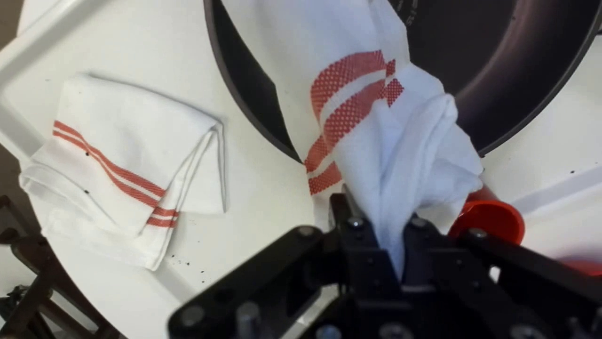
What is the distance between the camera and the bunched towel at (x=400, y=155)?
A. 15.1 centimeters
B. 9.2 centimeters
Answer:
A
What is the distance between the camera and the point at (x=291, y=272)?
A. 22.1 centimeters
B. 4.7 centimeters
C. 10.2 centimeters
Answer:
C
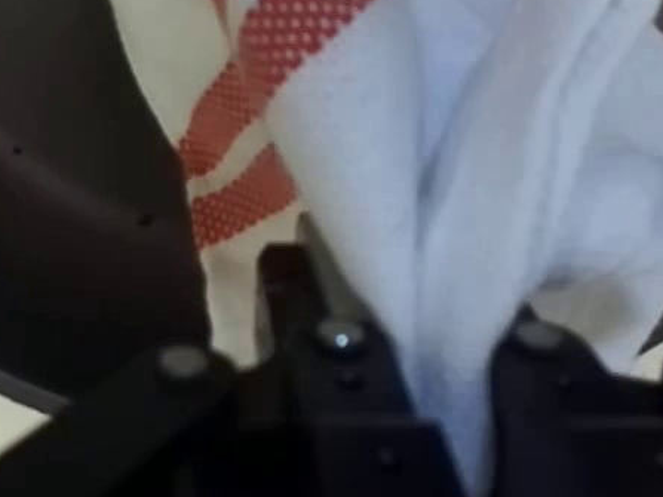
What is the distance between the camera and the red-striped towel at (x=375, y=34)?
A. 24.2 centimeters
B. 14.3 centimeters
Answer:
B
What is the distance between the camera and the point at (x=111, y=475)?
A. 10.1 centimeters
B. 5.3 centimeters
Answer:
A
